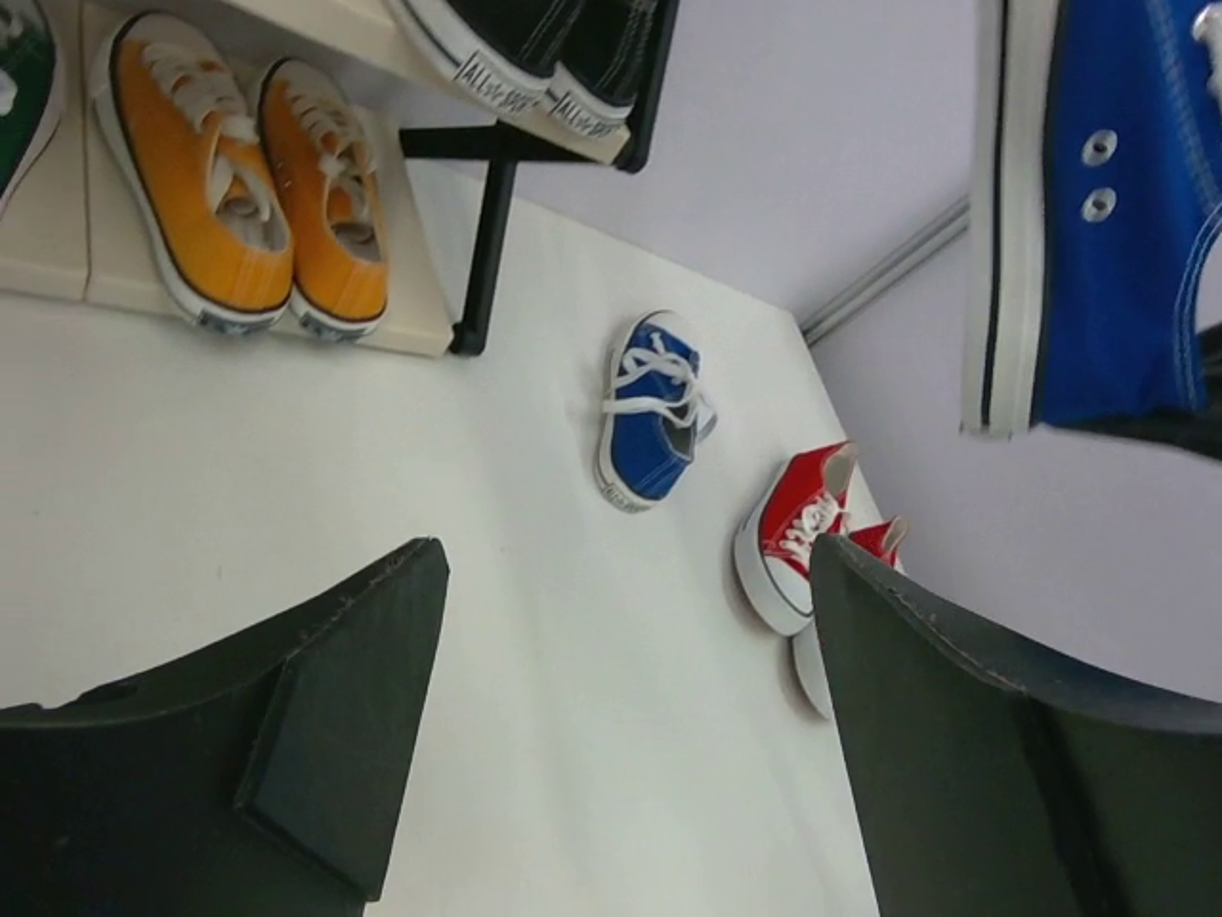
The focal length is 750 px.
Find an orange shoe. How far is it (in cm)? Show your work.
Position in the image: (176, 123)
Opposite edges: (136, 198), (258, 148)
Size in the image = √((258 − 136)² + (198 − 148)²) = 132 px
Real size ≈ 7.3 cm
Distance = focal length × real size ÷ size in the image = 750 × 7.3 ÷ 132 = 41.5 cm
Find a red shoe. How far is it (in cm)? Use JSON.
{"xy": [799, 507], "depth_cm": 70.7}
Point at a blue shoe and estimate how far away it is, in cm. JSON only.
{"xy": [655, 409], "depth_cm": 61.6}
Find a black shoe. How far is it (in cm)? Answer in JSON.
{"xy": [493, 46], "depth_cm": 31.7}
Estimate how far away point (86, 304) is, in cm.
42.1
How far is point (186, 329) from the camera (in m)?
0.455
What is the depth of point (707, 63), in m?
0.687
